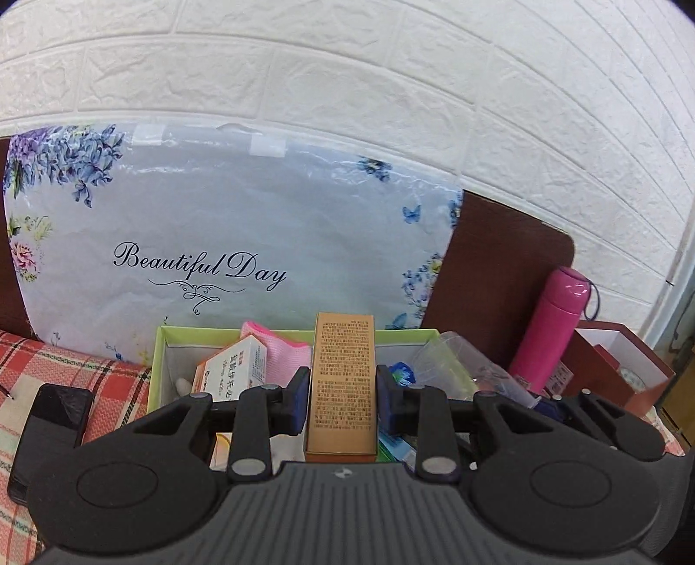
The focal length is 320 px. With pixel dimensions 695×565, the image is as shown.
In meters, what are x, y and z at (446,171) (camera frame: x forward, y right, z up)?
(0.295, 0.104, 0.122)

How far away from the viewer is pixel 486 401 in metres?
0.091

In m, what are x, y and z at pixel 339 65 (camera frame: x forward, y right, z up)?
(0.230, -0.003, 0.199)

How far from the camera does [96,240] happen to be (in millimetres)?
239

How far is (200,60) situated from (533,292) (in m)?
0.452

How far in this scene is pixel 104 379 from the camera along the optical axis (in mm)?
272

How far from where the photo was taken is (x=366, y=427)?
12.1cm

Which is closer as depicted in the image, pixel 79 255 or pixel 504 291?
pixel 79 255

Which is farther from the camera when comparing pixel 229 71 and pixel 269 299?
pixel 269 299

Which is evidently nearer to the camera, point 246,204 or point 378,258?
point 246,204

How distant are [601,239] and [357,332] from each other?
465mm

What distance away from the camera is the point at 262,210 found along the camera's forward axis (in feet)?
0.860

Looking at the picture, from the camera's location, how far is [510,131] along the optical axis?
28.1cm

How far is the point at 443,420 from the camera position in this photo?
81mm

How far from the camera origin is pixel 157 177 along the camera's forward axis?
0.749ft

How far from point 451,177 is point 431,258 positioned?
0.285 feet

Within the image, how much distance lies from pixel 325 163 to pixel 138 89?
0.191 m

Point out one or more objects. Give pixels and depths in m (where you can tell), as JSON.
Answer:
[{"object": "checked tablecloth", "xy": [25, 361]}, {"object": "pink cloth", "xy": [281, 356], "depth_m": 0.263}, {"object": "green box", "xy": [162, 347], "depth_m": 0.231}, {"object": "tan cardboard box", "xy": [343, 383], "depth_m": 0.135}, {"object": "black phone", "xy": [47, 431]}, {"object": "white medicine carton", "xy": [235, 374], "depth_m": 0.228}]
